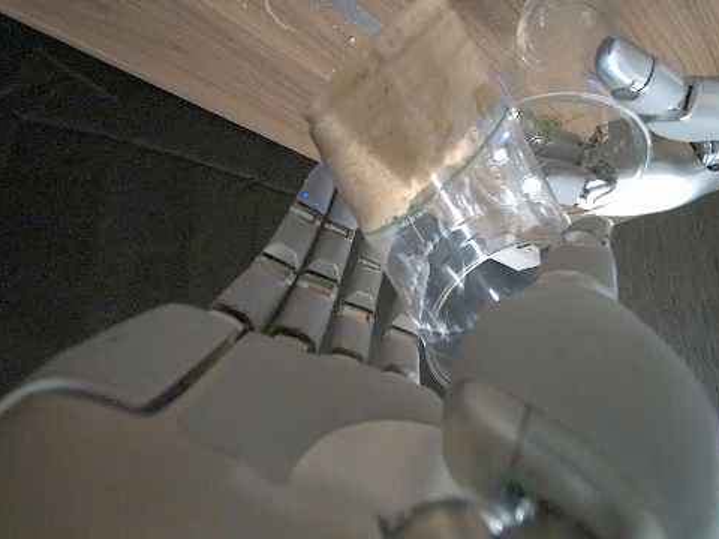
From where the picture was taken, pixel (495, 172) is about 103 mm away.
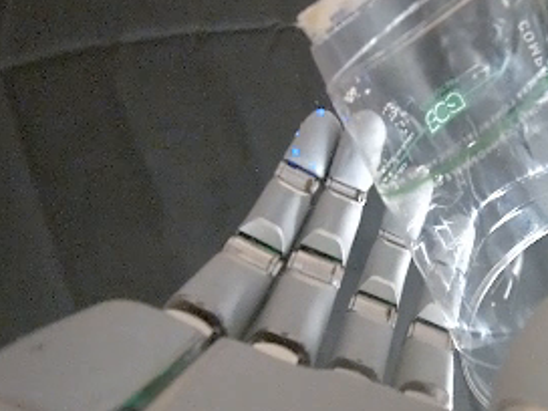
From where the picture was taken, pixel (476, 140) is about 99 mm away.
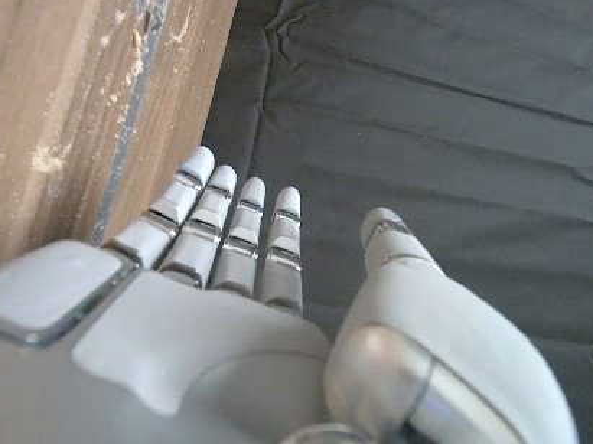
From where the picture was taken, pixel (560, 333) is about 611 mm away.
